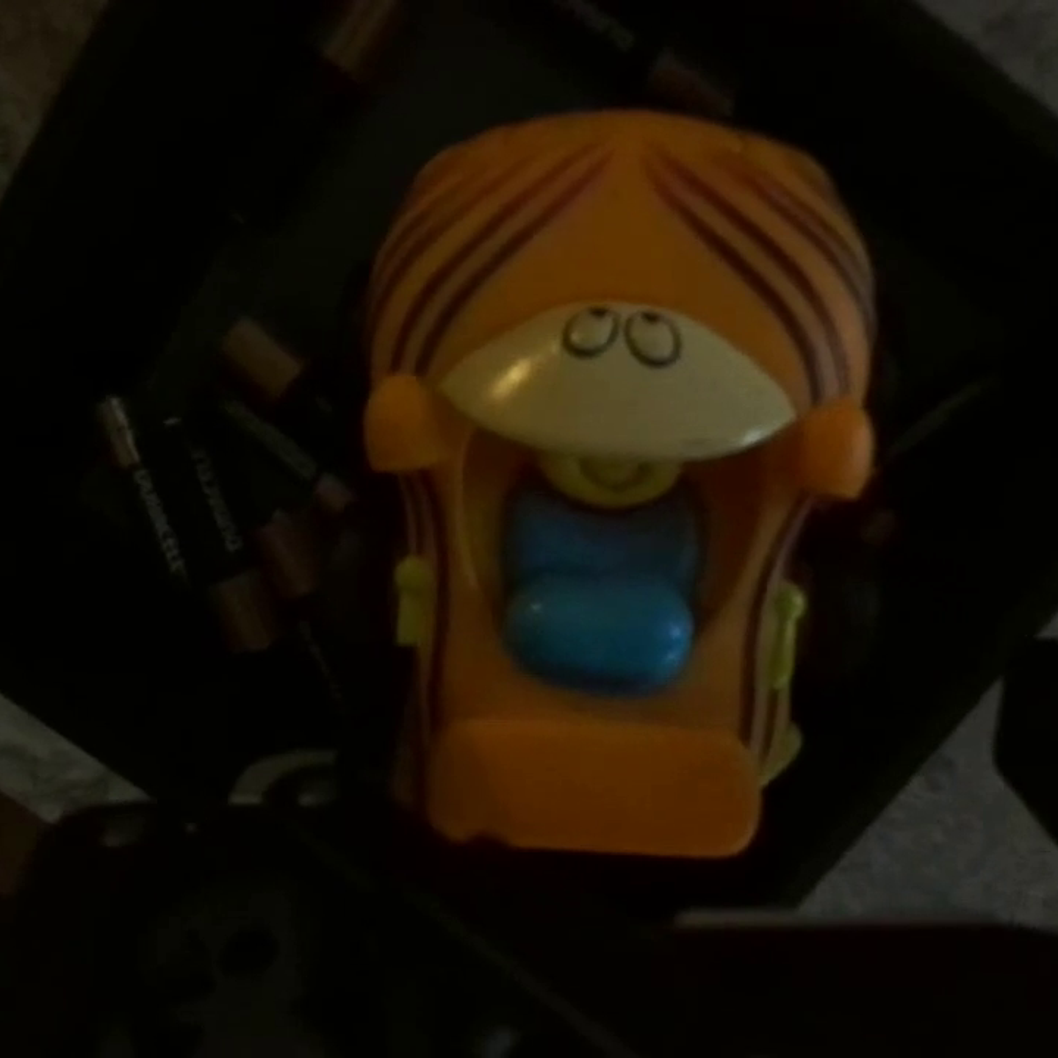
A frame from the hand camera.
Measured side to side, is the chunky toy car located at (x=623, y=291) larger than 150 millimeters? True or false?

False

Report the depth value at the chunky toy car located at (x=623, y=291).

About 152 millimeters

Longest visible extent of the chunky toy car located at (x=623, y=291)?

About 111 millimeters

